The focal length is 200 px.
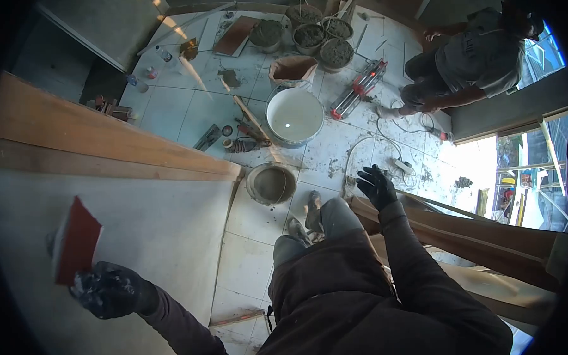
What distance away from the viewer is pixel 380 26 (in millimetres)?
1377

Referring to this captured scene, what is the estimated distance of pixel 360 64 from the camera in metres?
1.363

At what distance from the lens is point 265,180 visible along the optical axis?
1.225 m

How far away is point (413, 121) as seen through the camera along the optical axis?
4.458 feet

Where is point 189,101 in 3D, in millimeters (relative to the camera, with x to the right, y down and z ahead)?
(-790, -629, 1395)

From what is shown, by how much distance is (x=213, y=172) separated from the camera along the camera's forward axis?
0.772 m

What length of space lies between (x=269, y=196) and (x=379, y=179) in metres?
0.848

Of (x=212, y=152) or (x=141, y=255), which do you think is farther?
(x=212, y=152)

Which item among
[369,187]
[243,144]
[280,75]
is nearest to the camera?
[369,187]

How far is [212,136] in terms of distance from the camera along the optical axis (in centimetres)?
134.2

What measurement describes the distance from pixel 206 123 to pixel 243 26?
1.006 meters

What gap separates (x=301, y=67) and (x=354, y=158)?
733 millimetres

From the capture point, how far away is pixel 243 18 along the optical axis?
54.09 inches

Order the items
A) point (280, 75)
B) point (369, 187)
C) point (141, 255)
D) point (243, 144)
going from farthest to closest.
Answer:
point (243, 144) → point (280, 75) → point (369, 187) → point (141, 255)

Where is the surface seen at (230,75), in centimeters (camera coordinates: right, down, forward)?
(-43.2, -82.2, 137.4)

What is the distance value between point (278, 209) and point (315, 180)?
32.5cm

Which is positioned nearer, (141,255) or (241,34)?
(141,255)

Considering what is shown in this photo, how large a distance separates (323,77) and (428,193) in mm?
1302

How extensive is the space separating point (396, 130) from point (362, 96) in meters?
0.390

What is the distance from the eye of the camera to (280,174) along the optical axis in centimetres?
121.7

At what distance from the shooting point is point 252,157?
4.480 feet

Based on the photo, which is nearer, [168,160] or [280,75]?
[168,160]

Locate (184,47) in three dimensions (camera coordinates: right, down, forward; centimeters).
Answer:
(-97.6, -125.5, 138.8)
